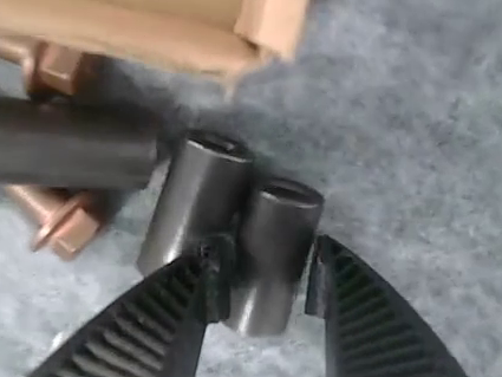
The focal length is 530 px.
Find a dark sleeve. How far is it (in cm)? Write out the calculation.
Position in the image: (275, 240)
Edges: (249, 334), (292, 180)
Apparent size = √((292 − 249)² + (334 − 180)²) = 160 px
True size ≈ 3.6 cm
Distance from the camera = focal length × true size / apparent size = 530 × 3.6 / 160 = 11.9 cm
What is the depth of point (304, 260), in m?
0.118
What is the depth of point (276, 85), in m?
0.124
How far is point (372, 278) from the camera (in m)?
0.113
